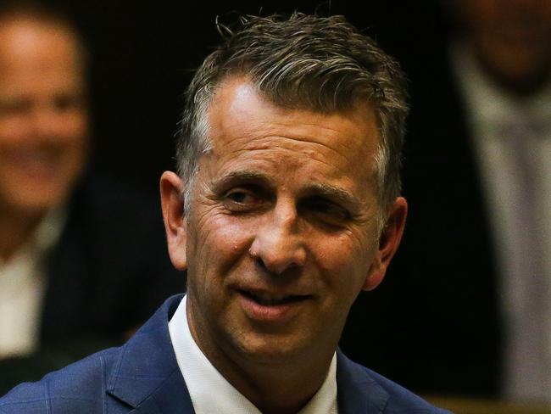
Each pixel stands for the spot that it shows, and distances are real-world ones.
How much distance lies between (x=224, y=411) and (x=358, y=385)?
2.00 ft

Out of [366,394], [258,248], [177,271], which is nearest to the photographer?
[258,248]

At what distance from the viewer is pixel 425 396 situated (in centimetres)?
1053

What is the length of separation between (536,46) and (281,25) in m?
5.10

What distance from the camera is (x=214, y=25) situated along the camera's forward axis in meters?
10.4

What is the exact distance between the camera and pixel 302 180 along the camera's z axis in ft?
16.8

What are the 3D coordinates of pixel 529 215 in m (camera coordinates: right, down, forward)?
(1.09, 0.04, 10.48)

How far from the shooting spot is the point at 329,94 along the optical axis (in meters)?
5.25

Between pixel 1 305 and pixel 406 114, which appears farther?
pixel 1 305

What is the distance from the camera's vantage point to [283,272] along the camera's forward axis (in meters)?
5.06

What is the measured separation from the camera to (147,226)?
32.2 feet

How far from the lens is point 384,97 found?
217 inches

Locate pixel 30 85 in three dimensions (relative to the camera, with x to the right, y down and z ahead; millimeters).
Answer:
(-986, -489, 9797)

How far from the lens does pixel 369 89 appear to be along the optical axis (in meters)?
5.43

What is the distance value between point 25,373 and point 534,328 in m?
4.32

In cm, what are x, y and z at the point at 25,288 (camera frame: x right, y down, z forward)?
(-100, 33, 970)

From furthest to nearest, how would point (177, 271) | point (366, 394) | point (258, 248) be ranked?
point (177, 271), point (366, 394), point (258, 248)

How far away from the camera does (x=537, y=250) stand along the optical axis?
34.3ft

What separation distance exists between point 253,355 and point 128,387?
1.01ft

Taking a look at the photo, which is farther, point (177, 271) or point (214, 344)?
point (177, 271)

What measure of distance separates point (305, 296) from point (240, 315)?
16cm

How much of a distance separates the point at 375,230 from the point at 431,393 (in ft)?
16.6

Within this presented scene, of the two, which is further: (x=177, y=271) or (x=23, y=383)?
(x=177, y=271)
